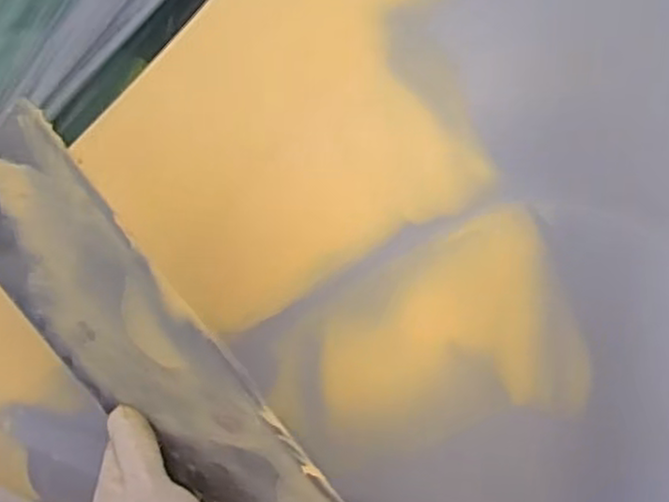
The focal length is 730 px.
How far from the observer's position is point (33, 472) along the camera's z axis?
0.565m

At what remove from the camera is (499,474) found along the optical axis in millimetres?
585

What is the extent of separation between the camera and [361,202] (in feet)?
1.932

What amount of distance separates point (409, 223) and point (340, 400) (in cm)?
15.1

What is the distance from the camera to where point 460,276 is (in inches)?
23.25

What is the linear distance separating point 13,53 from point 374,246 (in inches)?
13.56

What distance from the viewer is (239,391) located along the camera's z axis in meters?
0.425

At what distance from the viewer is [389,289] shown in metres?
0.589

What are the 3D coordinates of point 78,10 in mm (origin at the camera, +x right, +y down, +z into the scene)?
(-223, -204, 627)

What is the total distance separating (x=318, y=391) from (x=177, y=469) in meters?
0.156

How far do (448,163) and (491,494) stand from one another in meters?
0.268

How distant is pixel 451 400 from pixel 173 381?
0.830ft

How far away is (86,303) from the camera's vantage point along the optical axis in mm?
430

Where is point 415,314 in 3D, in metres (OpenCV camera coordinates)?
(0.062, 0.054, 0.589)

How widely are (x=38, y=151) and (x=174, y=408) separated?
17.1 cm

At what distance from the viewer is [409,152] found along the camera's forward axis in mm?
604

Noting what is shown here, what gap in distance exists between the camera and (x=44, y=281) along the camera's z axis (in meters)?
0.432

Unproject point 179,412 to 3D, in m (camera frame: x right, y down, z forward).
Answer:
(-0.097, 0.101, 0.433)
